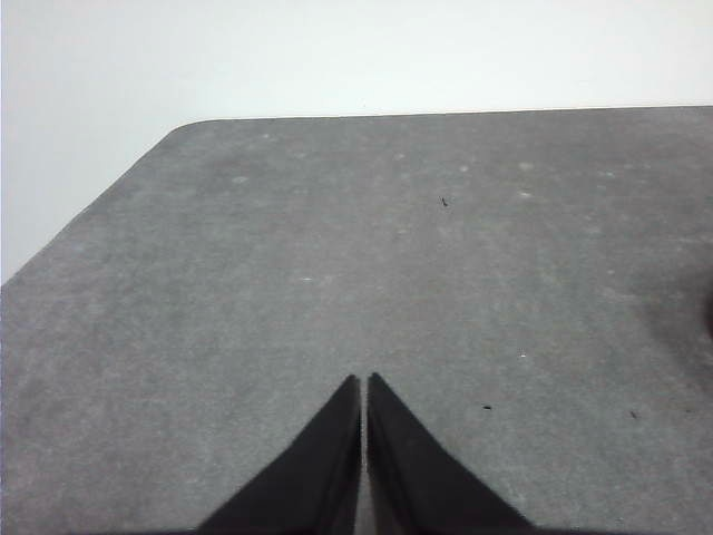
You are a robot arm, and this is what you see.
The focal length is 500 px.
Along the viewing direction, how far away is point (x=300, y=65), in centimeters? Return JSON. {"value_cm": 66.3}
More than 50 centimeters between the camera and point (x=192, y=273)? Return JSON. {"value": false}
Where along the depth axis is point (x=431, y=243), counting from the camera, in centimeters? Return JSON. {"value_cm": 40.8}
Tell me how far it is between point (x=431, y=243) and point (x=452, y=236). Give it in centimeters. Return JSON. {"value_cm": 2.1}
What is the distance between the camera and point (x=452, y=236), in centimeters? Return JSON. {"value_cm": 41.5}
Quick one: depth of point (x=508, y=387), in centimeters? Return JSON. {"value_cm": 27.7}
